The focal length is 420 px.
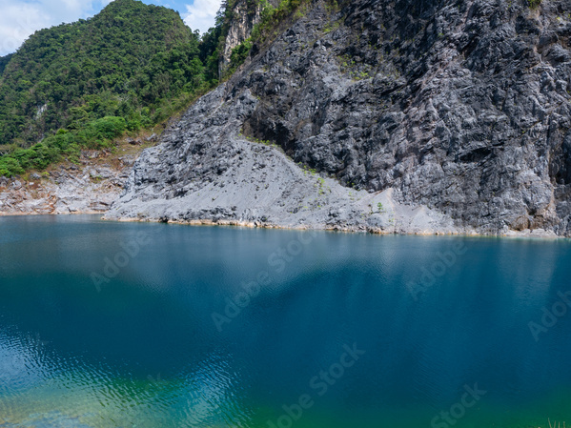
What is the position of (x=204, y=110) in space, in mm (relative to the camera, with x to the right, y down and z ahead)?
(-13328, -17946, 75891)

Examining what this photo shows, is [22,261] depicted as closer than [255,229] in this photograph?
Yes

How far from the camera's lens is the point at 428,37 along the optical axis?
54.0 m

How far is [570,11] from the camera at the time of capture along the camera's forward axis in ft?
151

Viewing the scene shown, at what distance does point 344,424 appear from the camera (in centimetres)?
1027

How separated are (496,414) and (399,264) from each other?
770 inches

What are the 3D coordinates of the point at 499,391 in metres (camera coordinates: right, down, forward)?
(6.28, 5.20, 11.17)

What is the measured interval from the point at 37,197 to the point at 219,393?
2953 inches

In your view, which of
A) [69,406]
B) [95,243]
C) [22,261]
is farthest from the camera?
[95,243]

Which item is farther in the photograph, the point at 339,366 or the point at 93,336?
the point at 93,336

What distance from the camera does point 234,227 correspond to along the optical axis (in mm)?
55255

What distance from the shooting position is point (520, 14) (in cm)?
4740

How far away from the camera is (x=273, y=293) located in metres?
23.1

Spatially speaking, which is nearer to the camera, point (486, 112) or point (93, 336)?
point (93, 336)

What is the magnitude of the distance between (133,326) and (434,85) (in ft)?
152

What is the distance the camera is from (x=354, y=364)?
13.6 meters

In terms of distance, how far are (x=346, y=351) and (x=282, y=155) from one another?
47990 mm

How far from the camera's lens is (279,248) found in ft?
123

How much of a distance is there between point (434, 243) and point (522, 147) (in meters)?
17.2

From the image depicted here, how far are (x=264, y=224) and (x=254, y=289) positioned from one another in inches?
1215

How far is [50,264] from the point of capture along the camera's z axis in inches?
1206

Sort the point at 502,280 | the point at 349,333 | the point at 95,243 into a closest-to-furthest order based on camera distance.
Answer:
the point at 349,333 → the point at 502,280 → the point at 95,243

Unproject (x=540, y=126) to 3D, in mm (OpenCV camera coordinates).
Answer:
(29325, -10119, 43696)
